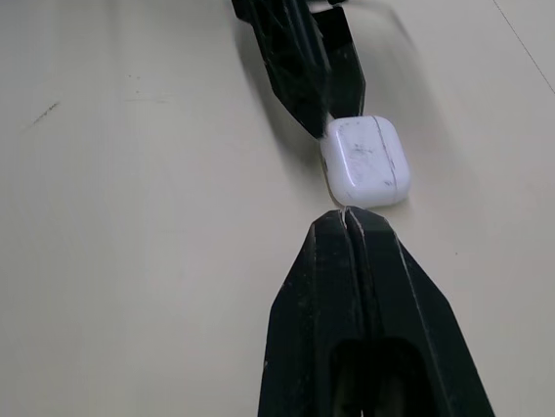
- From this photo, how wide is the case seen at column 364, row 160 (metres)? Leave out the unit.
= 0.045
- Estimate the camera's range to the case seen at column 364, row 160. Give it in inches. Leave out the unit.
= 7.9
